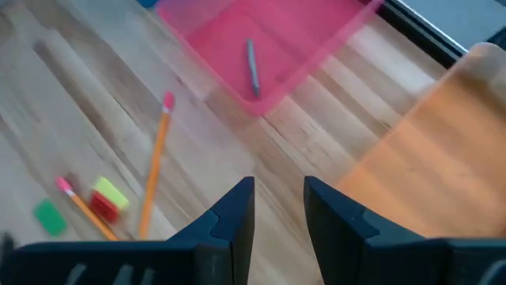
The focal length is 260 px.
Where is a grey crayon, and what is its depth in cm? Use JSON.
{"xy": [255, 83], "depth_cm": 34.8}
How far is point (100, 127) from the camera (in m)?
0.347
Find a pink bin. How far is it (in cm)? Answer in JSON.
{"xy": [297, 30], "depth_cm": 36.9}
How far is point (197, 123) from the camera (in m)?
0.341
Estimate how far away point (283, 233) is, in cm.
30.7
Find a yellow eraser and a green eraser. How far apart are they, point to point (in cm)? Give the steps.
Yellow eraser: pixel (104, 187), depth ≈ 32.4 cm
Green eraser: pixel (46, 213), depth ≈ 31.9 cm
Gap across the image ≈ 7.9 cm
Depth gap = 32.4 - 31.9 = 0.5 cm
Distance = sqrt(gap across the image^2 + depth gap^2) = sqrt(7.9^2 + 0.5^2) = 7.9 cm
